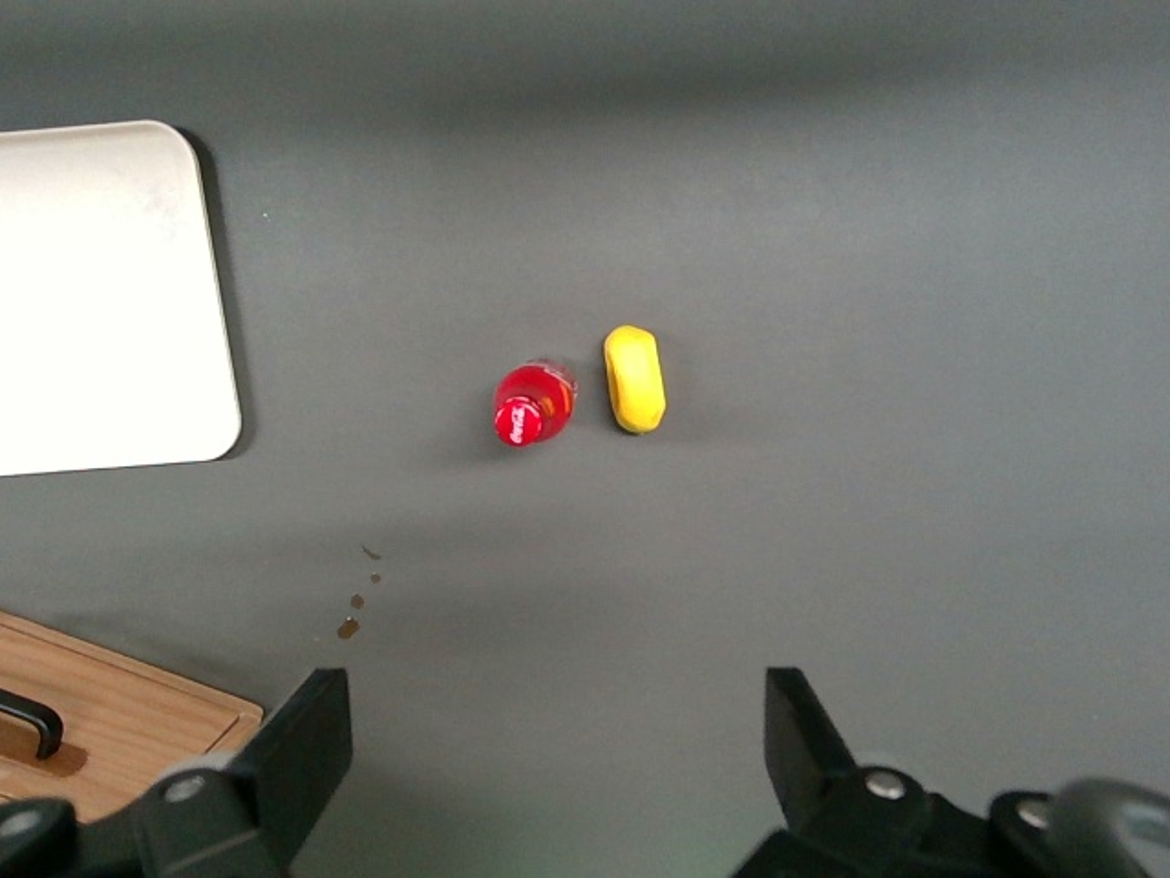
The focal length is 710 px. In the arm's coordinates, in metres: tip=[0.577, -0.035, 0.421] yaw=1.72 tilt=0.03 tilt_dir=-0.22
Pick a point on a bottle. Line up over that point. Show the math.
Bottle: pixel (534, 405)
Where the gripper would land: (590, 421)
Offset right in the image ≈ -0.027 m
Offset up in the image ≈ 0.033 m
Image right, in the arm's axes = (cos(yaw), sin(yaw)) = (cos(1.72), sin(1.72)) = (-0.149, 0.989)
Image up, in the arm's axes = (-sin(yaw), cos(yaw)) = (-0.989, -0.149)
Move = offset right × image right + offset up × image up = -0.027 × (-0.149, 0.989) + 0.033 × (-0.989, -0.149) = (-0.029, -0.032) m
Target = tip + move = (0.577, -0.035) + (-0.029, -0.032) = (0.548, -0.067) m
Distance to move = √((-0.029)² + (-0.032)²) = 0.043 m
Lined up before moving (within 0.02 m)? 0.043 ≥ 0.02, so no
